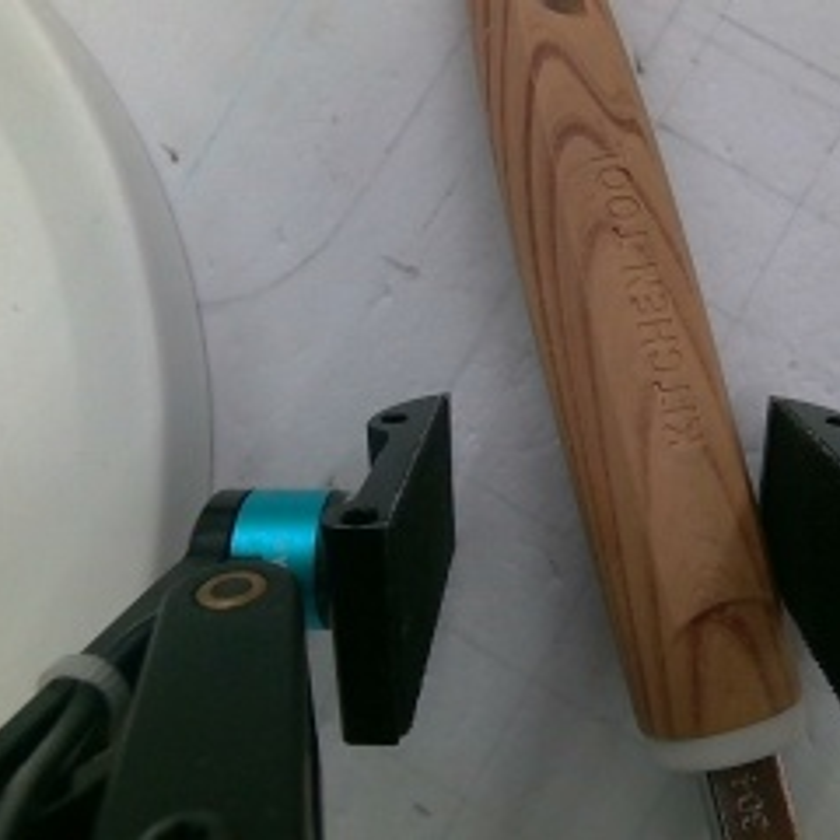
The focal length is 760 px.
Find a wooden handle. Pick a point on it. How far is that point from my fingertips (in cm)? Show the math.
Where the fingertips would meet: pixel (601, 470), depth ~ 11.4 cm
Wooden handle: pixel (621, 323), depth ~ 9.2 cm
Ahead = object depth - fingertip depth = 9.2 - 11.4 = -2.2 cm
Right of the fingertips ~ 0.1 cm
Down from the fingertips ~ -1.9 cm
Distance = sqrt(ahead**2 + right**2 + down**2) = sqrt((-2.2)**2 + 0.1**2 + (-1.9)**2) = 2.9 cm
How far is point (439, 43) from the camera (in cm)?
11.4
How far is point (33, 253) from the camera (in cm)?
10.3
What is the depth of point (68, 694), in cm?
6.0
